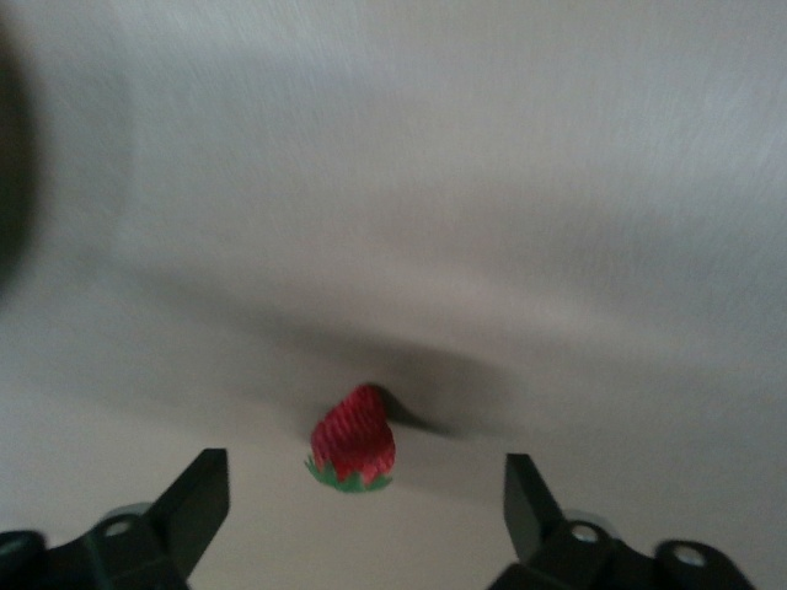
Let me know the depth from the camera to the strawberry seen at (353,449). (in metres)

0.165

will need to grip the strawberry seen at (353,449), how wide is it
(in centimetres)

3.0

